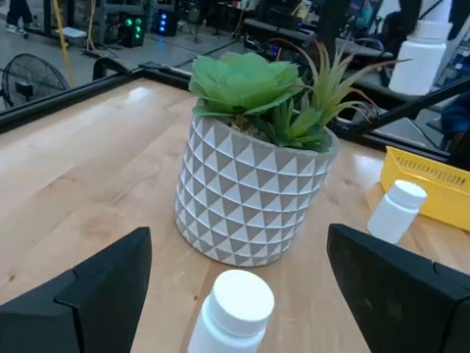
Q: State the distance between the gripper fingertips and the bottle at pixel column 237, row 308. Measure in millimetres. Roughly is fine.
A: 82 mm.
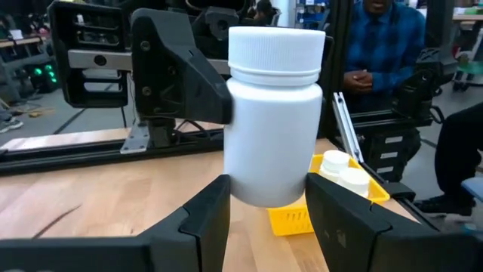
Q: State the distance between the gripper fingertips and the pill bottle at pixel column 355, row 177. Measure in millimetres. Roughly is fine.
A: 241 mm.
